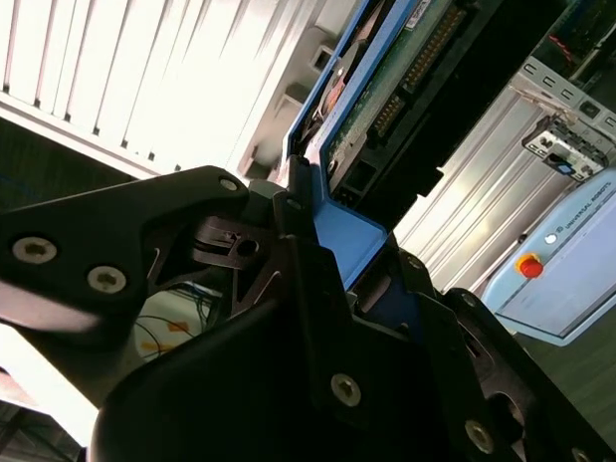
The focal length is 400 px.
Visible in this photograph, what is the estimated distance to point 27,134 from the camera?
1407 mm

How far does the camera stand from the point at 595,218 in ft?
1.841

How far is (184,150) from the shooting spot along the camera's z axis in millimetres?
557

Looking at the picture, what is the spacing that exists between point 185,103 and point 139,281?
0.503 m

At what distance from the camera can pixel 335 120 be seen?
16.1cm

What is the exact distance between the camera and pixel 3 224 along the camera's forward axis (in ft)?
0.225

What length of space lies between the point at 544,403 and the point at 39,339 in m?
0.109

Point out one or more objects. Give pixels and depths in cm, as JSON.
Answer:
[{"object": "red button", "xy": [528, 263], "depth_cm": 58.4}, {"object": "disk", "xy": [380, 91], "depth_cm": 13.1}]

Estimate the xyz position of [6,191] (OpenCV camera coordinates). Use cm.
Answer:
(-119.6, -15.6, 153.3)

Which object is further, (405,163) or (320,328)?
(405,163)

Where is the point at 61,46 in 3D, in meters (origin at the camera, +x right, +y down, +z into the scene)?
(-0.311, -0.232, 0.486)

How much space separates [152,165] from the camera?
0.569 meters

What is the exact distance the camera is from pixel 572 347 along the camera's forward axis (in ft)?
6.382

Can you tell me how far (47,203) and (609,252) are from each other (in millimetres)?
730

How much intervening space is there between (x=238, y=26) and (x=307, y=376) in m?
0.497

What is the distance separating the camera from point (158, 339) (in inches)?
68.31

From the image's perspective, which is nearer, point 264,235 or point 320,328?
point 320,328

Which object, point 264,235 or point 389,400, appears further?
point 264,235
